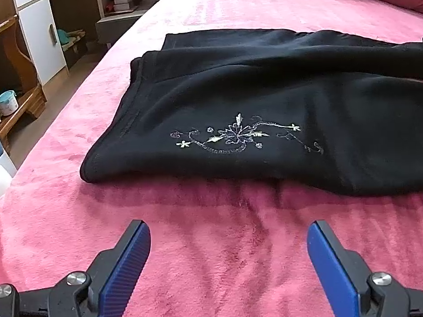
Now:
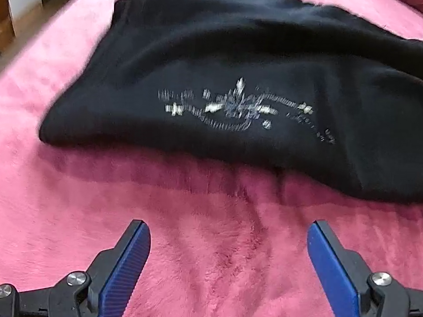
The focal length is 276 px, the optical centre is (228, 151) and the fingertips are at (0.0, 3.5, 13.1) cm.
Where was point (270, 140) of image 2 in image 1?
[262, 157]
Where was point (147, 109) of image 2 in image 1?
[162, 147]
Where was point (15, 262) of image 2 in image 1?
[65, 270]
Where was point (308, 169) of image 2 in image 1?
[301, 177]
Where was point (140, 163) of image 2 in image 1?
[161, 189]
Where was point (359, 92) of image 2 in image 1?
[348, 104]
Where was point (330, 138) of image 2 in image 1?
[318, 149]
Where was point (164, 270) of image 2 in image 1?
[182, 266]
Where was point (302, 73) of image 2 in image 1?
[294, 98]
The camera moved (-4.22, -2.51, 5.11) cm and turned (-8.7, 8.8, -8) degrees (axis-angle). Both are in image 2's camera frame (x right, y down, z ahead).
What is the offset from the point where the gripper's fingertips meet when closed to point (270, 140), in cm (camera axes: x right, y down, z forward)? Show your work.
Same point in image 1: (262, 157)
Lens distortion: small
Corrected for the turn = (262, 157) rotated by (8.7, -8.8, 8) degrees = (221, 117)
Shift in x = 221 - 270 = -49 px
Pixels from centre = 221 - 228 = -7 px
Depth = (focal length * move right - pixels from centre * move ahead) / shift = (276 * (-4.22) - (-7) * 5.11) / (-49) = (-1164.72 - (-35.77)) / (-49) = -1128.95 / (-49) = 23.0 cm
Right of the camera = (x - centre x) * depth / focal length = (270 - 228) * 23.0 / 276 = 3.5 cm
Down from the camera = (y - centre y) * depth / focal length = (140 - 151) * 23.0 / 276 = -0.9 cm
Offset = (right, down, depth) - fingertips = (3.5, -0.9, 23.0) - (0.0, 3.5, 13.1) = (3.5, -4.4, 9.9) cm
Is that point where the fingertips would close? no
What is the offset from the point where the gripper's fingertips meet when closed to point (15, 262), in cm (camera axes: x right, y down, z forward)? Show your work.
Same point in image 1: (65, 270)
Lens distortion: too large to triangulate
Depth: about 14.4 cm
Right of the camera: about -15.4 cm
Down from the camera: about 8.0 cm
Offset = (right, down, depth) - fingertips = (-15.4, 8.0, 14.4) - (0.0, 3.5, 13.1) = (-15.4, 4.5, 1.3) cm
Is that point where the fingertips would close? no
